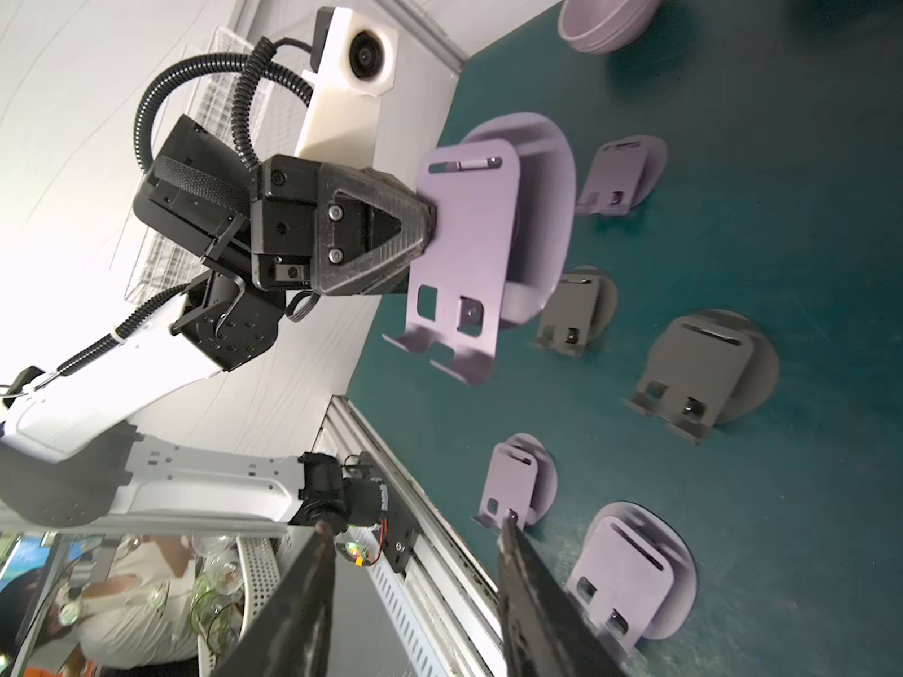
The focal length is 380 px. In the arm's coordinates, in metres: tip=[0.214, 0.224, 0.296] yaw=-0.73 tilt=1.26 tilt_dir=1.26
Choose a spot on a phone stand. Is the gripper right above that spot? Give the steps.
Phone stand: pixel (474, 246)
Where the gripper would land: (775, 584)
Error right in the picture ≈ 0.013 m, after correcting for the viewing angle (in raw pixels, the point is left of the landing spot)
Error up in the picture ≈ 0.098 m
Picture right, in the arm's axes = (cos(yaw), sin(yaw)) = (cos(-0.73), sin(-0.73)) = (0.745, -0.667)
Picture up, in the arm's axes = (-sin(yaw), cos(yaw)) = (0.667, 0.745)
Move = error right × picture right + error up × picture up = 0.013 × (0.745, -0.667) + 0.098 × (0.667, 0.745) = (0.075, 0.064) m
Target = tip + move = (0.214, 0.224) + (0.075, 0.064) = (0.289, 0.288) m
Length of the move = √(0.075² + 0.064²) = 0.099 m
Lined up (within 0.02 m)? 0.099 ≥ 0.02, so no
